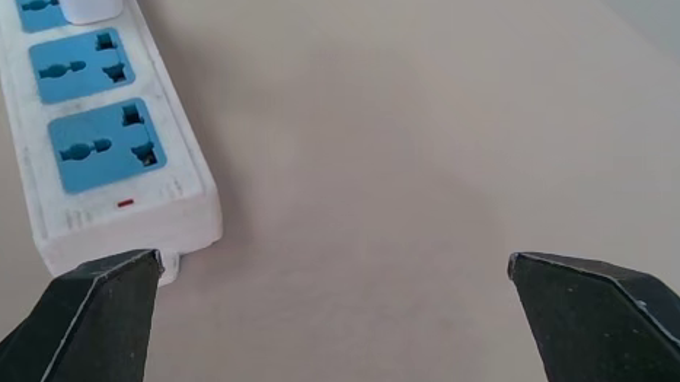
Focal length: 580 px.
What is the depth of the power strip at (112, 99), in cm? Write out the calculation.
True span ≈ 5.4 cm
Opposite edges: (10, 121), (171, 87)
Apparent span = √((171 - 10)² + (121 - 87)²) = 165 px
Depth = focal length × true span / apparent span = 580 × 5.4 / 165 = 19.0 cm
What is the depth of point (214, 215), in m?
0.19
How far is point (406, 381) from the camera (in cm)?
17.8
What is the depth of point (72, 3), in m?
0.21
